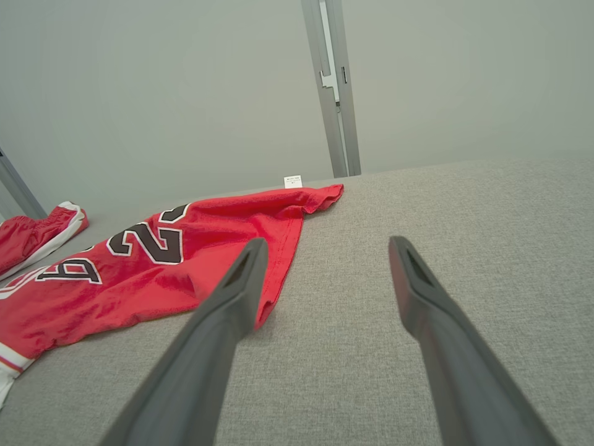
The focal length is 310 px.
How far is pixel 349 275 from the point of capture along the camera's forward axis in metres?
0.283

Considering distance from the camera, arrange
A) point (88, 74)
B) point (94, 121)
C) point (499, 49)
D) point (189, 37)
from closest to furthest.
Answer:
1. point (499, 49)
2. point (189, 37)
3. point (88, 74)
4. point (94, 121)

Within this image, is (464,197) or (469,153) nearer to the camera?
(464,197)

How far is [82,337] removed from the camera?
295mm

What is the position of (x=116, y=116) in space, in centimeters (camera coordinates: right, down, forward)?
(-47.9, -28.3, 83.3)

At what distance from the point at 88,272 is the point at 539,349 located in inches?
16.12

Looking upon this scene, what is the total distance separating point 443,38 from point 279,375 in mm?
715

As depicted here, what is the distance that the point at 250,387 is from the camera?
22.0 cm

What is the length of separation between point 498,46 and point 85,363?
0.853 metres

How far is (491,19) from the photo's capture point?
581 mm

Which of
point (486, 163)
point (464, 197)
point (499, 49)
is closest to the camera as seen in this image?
point (464, 197)

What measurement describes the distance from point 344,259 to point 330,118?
53.3cm

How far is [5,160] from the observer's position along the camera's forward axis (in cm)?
95.2

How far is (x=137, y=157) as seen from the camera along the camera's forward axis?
2.917ft

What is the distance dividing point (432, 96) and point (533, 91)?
21.7cm

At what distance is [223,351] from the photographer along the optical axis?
0.245 feet

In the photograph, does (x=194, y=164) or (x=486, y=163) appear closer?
(x=486, y=163)

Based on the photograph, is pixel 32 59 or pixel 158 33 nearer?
pixel 158 33

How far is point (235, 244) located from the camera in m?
0.359

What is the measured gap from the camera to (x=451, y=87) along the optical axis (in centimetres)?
66.1

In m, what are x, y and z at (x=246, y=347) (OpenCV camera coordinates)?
(-0.039, 0.099, 0.247)

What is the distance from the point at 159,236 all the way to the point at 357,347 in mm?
256

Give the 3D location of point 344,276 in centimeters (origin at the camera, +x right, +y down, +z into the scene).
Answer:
(4.5, 5.0, 28.3)
